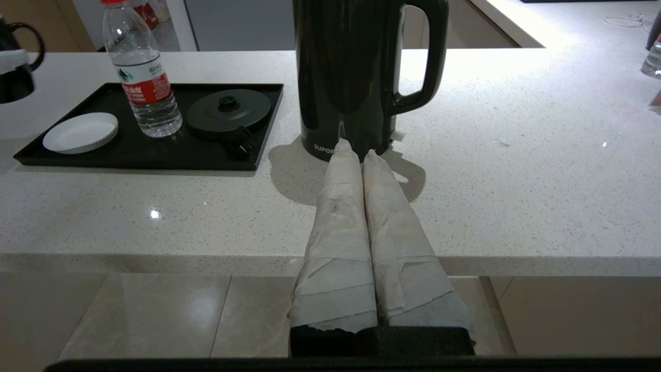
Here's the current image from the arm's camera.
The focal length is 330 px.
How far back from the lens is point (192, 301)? ~121.3 cm.
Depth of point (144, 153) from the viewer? ~48.9 cm.
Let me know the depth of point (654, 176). ~43.5 cm.
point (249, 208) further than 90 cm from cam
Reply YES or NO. NO.
